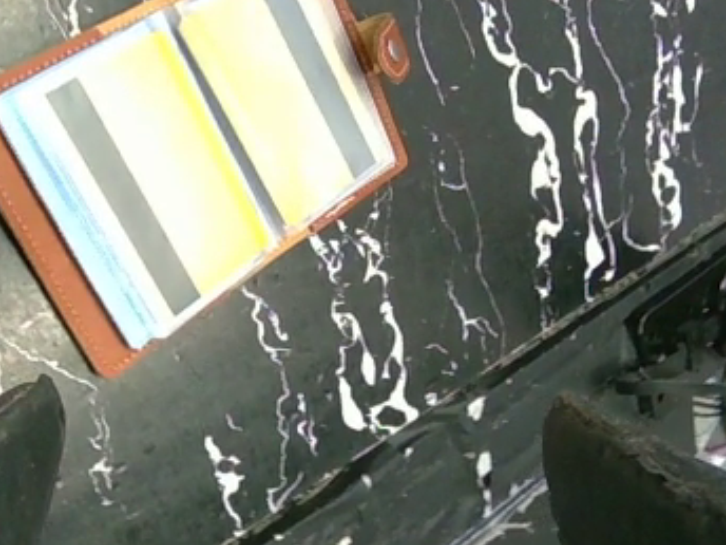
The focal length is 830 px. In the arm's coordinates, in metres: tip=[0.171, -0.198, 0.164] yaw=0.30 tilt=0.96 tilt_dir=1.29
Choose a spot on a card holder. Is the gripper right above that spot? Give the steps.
Card holder: pixel (188, 5)
Spot straight below the gripper: (18, 307)
Gap right in the picture ≈ 0.060 m
Gap up in the picture ≈ 0.102 m
Picture right, in the arm's axes = (cos(yaw), sin(yaw)) = (cos(0.30), sin(0.30)) = (0.955, 0.296)
Picture up, in the arm's axes = (-sin(yaw), cos(yaw)) = (-0.296, 0.955)
Move = gap right * picture right + gap up * picture up = 0.060 * (0.955, 0.296) + 0.102 * (-0.296, 0.955) = (0.027, 0.115) m
New position = tip + move = (0.171, -0.198) + (0.027, 0.115) = (0.198, -0.083) m
Length of the move = sqrt(0.027^2 + 0.115^2) = 0.118 m
Lined up (within 0.02 m)? 0.118 >= 0.02, so no
